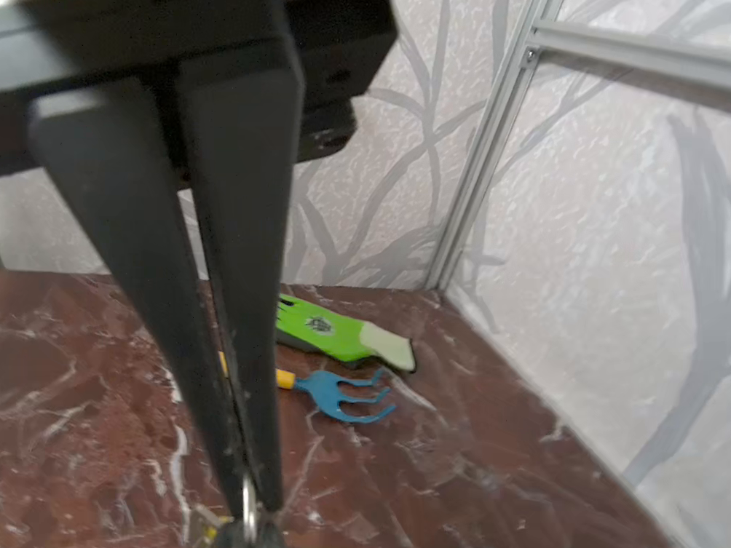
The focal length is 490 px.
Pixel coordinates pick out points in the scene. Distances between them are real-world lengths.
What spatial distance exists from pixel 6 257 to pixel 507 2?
0.802m

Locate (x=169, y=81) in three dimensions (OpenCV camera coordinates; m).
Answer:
(-0.033, -0.030, 0.077)

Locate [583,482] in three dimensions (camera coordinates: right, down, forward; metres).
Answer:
(0.221, 0.208, 0.603)

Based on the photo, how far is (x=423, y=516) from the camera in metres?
0.484

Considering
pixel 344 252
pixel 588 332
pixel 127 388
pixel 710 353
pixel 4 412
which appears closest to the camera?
pixel 4 412

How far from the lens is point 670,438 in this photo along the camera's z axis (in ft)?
2.061

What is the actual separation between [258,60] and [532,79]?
79.9cm

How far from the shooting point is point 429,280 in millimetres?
936

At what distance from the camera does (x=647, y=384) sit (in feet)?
2.129

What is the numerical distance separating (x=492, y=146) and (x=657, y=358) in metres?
0.359

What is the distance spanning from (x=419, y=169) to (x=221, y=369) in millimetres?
778

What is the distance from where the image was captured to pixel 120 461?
404mm

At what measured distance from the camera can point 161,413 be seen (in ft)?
1.530

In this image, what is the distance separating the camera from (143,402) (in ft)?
1.539

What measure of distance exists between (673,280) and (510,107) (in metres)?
0.324

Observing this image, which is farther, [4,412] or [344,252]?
[344,252]

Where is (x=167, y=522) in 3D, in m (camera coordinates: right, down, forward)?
(-0.161, 0.191, 0.379)

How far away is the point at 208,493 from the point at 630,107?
24.85 inches

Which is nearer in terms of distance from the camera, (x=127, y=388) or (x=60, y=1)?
(x=60, y=1)

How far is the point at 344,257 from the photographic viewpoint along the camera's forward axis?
2.831ft

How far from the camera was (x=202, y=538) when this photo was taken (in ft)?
1.226

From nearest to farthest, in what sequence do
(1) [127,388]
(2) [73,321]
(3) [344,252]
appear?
(1) [127,388] < (2) [73,321] < (3) [344,252]

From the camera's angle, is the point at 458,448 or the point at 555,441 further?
the point at 555,441
